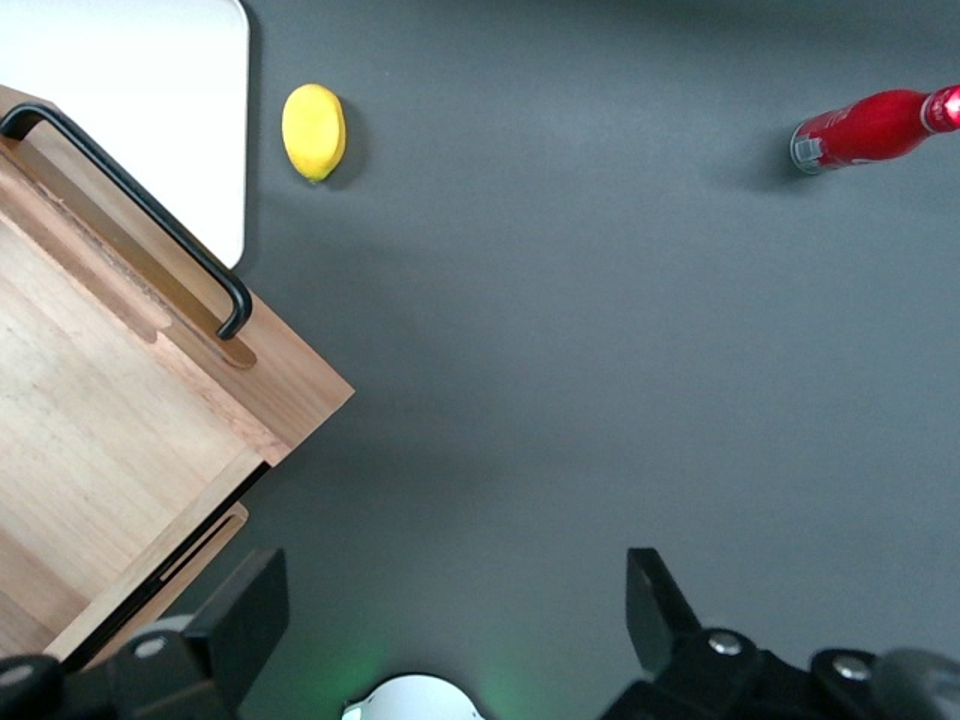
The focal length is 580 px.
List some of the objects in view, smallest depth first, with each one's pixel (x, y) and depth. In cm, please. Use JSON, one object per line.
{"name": "wooden drawer box", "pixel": [128, 422], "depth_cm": 36.4}
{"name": "red bottle", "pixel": [890, 123], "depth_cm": 41.4}
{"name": "yellow lemon", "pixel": [314, 128], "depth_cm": 52.3}
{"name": "white tray", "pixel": [161, 86], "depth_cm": 55.1}

